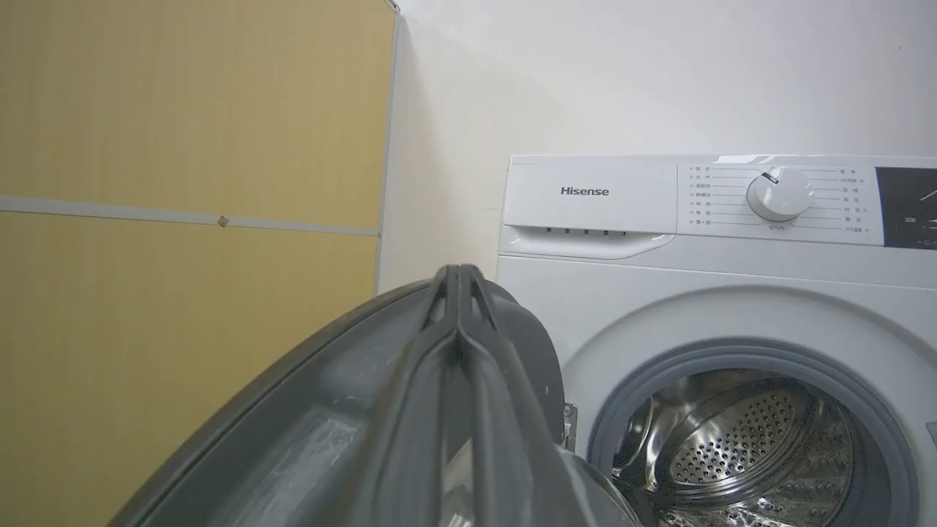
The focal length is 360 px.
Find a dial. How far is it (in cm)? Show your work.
Location: (780, 195)
Opposite edges: (747, 194), (812, 194)
Apparent span = 812 - 747 = 65 px
Actual span ~ 6.3 cm
Depth = focal length * actual span / apparent span = 360 * 6.3 / 65 = 34.9 cm
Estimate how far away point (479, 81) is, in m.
0.99
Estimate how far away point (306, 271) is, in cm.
85.5
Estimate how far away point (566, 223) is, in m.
0.44
